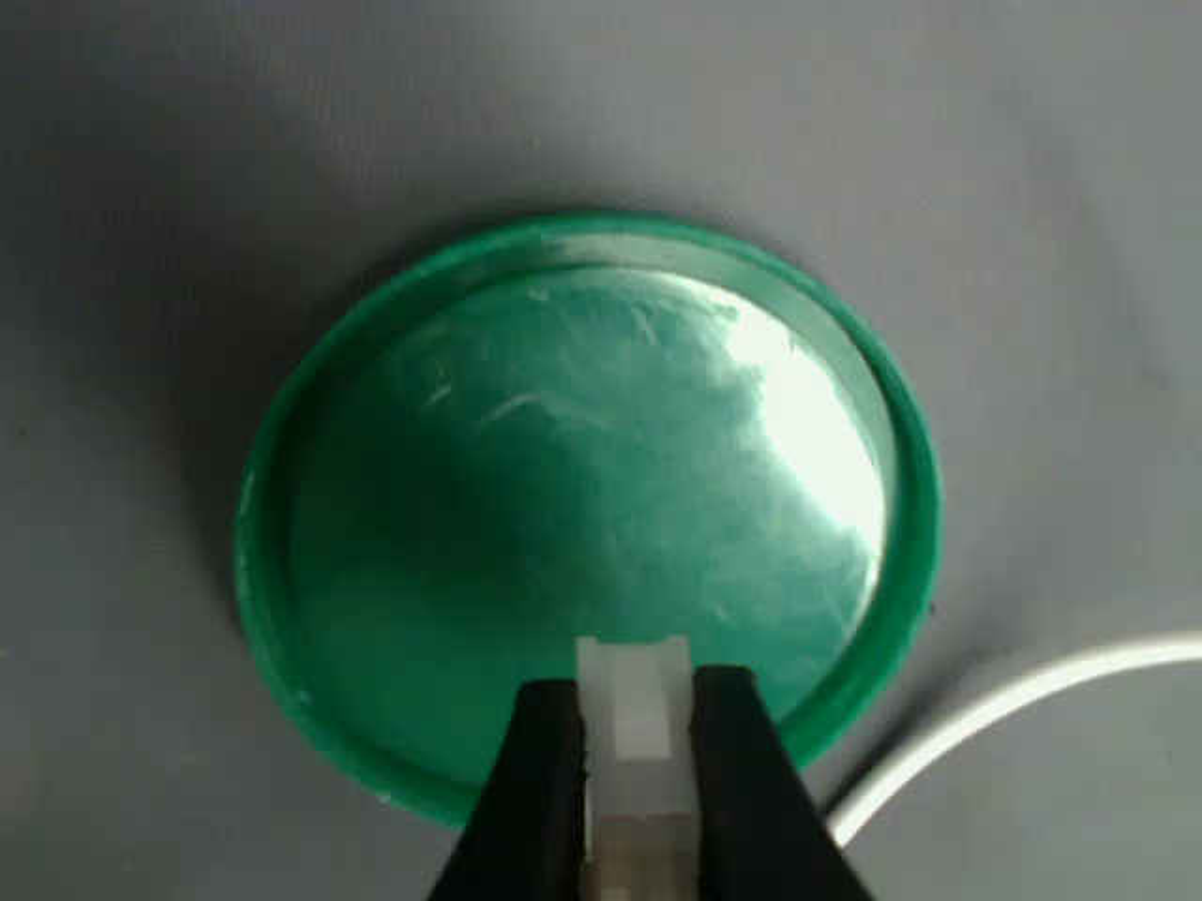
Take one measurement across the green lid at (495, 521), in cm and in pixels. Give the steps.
Real size ≈ 8.8 cm
Edges: (235, 565), (930, 448)
Size in pixels = sqrt((930 - 235)^2 + (565 - 448)^2) = 705 px
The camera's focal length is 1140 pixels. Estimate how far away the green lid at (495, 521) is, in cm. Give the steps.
Depth = focal length * real size / size in pixels = 1140 * 8.8 / 705 = 14.2 cm
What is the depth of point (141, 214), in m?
0.129
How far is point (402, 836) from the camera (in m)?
0.166
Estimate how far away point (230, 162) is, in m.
0.127
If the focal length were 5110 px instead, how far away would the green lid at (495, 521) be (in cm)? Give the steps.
Depth = focal length * real size / size in pixels = 5110 * 8.8 / 705 = 63.8 cm
